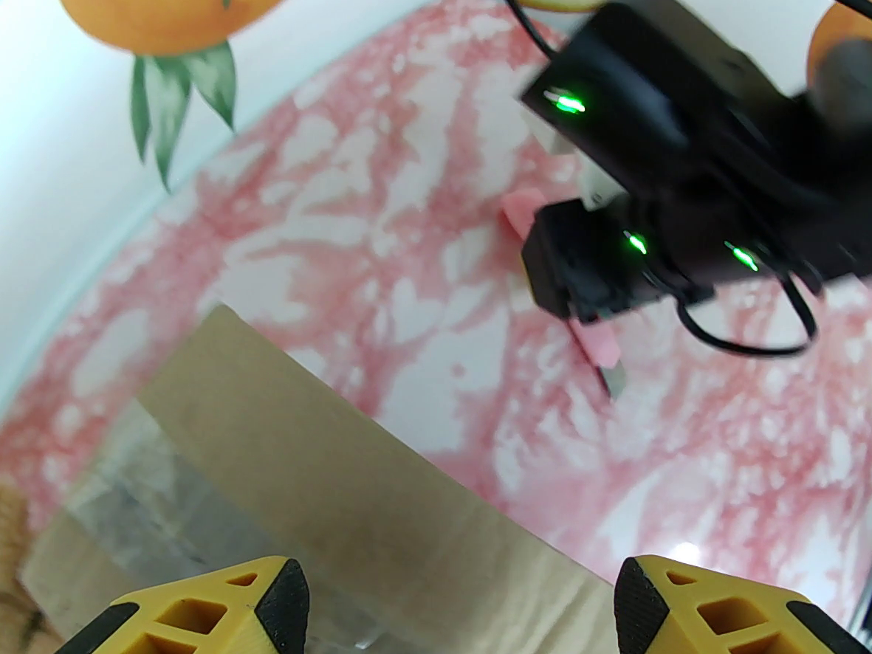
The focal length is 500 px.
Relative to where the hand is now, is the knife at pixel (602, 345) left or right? right
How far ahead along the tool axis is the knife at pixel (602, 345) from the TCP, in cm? about 23.1 centimetres
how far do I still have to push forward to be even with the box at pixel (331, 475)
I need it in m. about 0.040 metres
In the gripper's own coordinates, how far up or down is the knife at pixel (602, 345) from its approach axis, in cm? down: 7.4 centimetres
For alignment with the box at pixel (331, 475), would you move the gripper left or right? left
